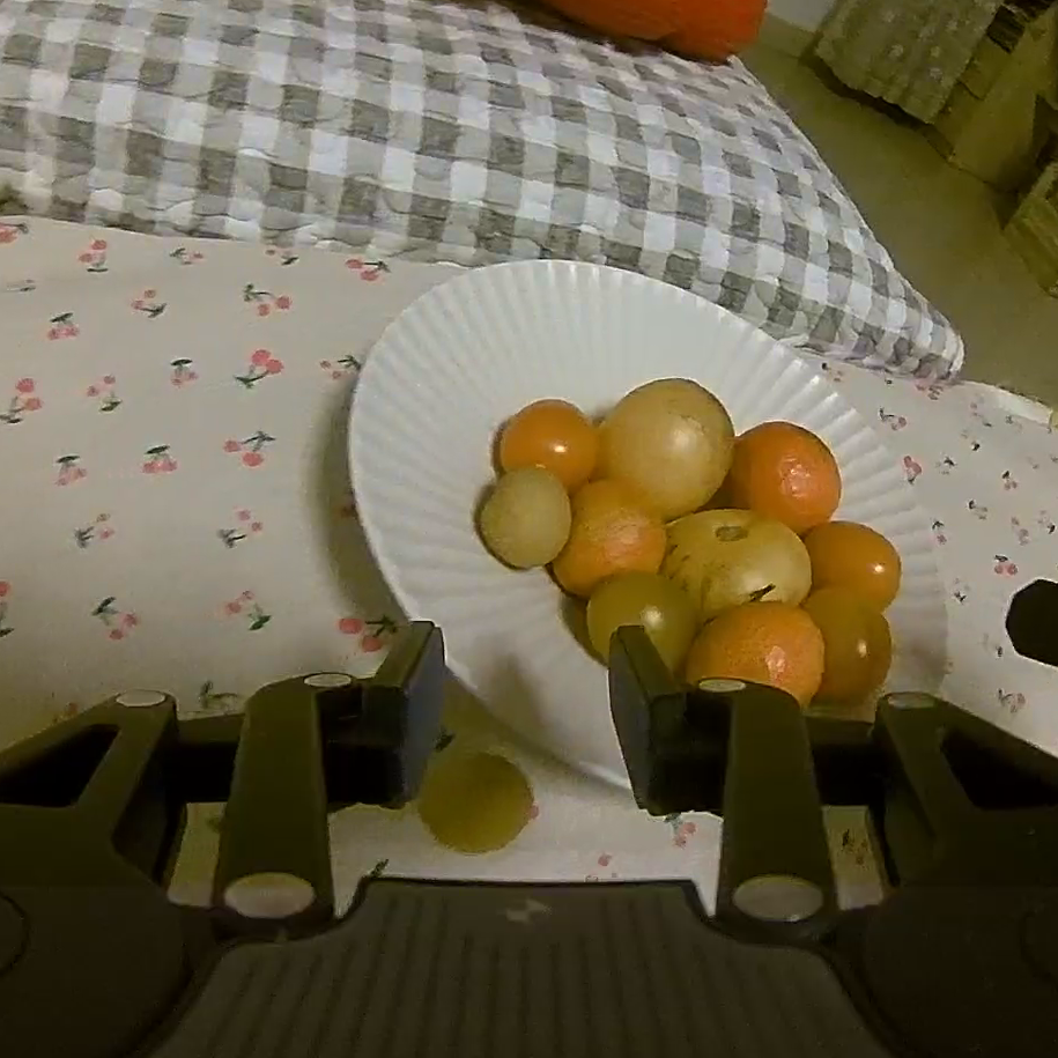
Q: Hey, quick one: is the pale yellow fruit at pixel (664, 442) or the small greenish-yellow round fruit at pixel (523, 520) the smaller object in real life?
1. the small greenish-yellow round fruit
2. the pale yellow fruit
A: 1
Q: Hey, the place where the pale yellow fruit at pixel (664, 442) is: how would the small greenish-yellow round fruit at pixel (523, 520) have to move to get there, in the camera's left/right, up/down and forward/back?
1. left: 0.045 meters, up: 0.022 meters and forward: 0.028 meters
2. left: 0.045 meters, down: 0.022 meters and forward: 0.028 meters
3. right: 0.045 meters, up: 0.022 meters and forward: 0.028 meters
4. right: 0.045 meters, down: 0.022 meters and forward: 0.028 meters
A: 3
